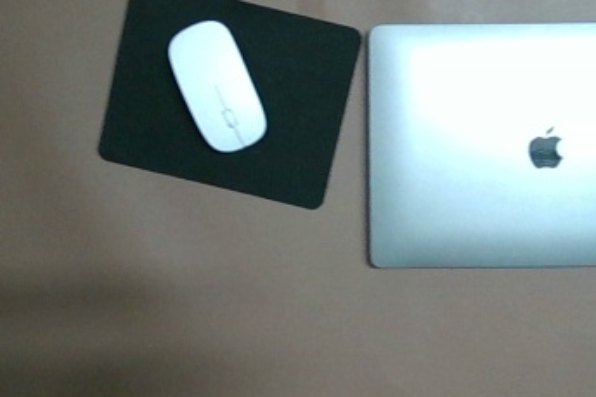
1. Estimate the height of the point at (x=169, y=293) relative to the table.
It's 0.000 m up.
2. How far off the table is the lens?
It's 0.602 m up.
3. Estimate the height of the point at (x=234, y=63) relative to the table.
It's 0.017 m up.
